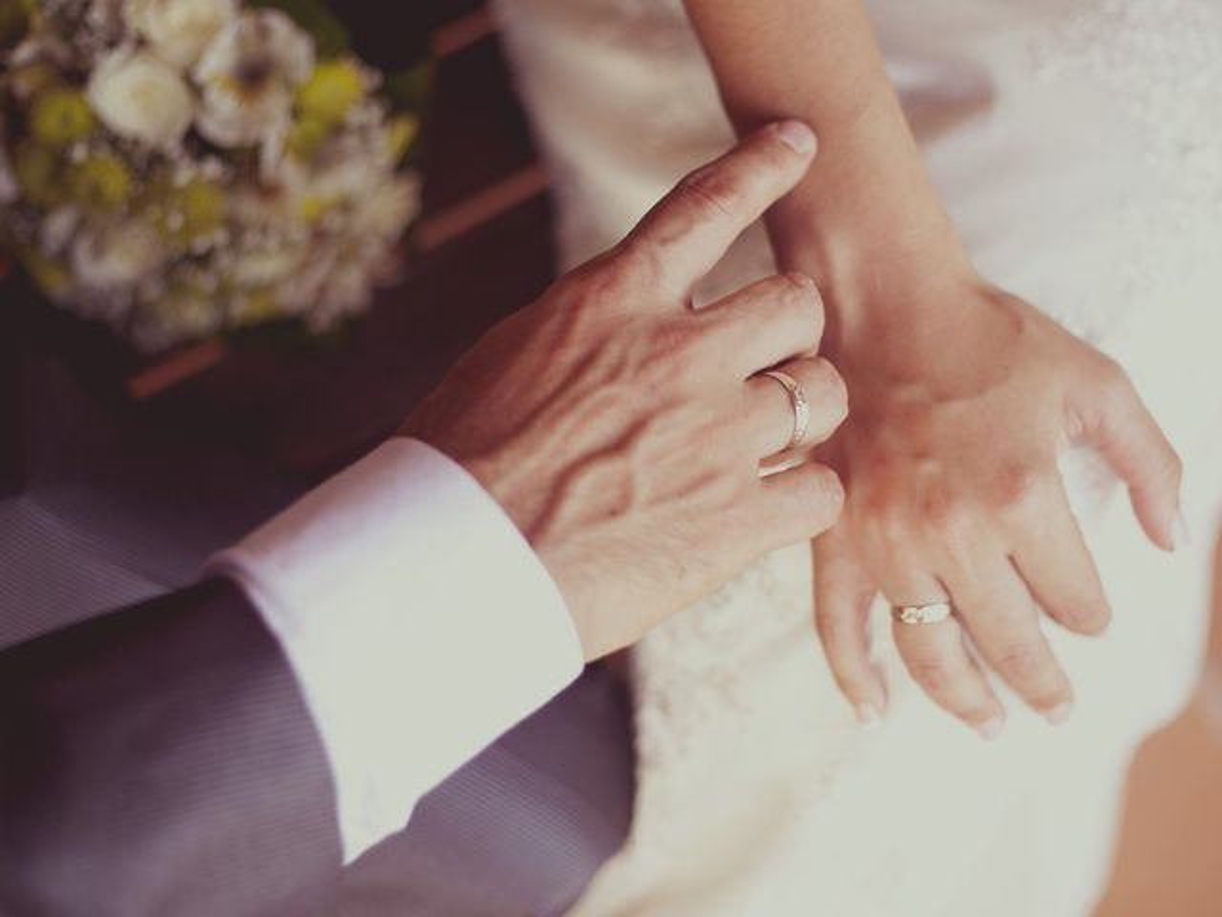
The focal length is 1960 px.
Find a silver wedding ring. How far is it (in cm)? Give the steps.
Pixel: (797, 404)
Opposite edges: (785, 373), (804, 440)
Apparent size = √((804 − 785)² + (440 − 373)²) = 70 px
True size ≈ 2.1 cm
Distance = focal length × true size ÷ apparent size = 1960 × 2.1 ÷ 70 = 58.8 cm
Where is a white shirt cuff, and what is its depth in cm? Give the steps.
Pixel: (405, 625)
Opposite edges: (379, 449), (405, 824)
Apparent size = √((405 − 379)² + (824 − 449)²) = 376 px
True size ≈ 10.3 cm
Distance = focal length × true size ÷ apparent size = 1960 × 10.3 ÷ 376 = 53.7 cm
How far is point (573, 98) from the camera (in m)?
0.762
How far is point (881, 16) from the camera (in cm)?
69.5
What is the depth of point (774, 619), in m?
0.700
